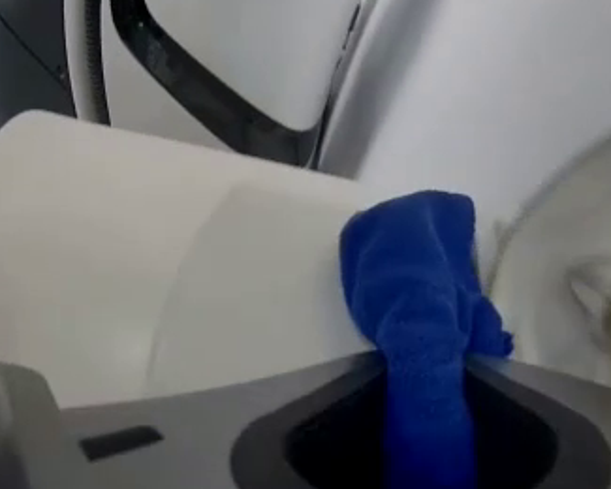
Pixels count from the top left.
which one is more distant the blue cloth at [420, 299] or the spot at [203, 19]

The spot at [203, 19].

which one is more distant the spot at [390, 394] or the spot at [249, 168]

The spot at [249, 168].

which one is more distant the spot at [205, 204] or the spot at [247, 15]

The spot at [247, 15].

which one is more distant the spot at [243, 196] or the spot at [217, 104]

The spot at [217, 104].

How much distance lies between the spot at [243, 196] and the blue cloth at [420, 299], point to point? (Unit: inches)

Approximately 8.3 inches.

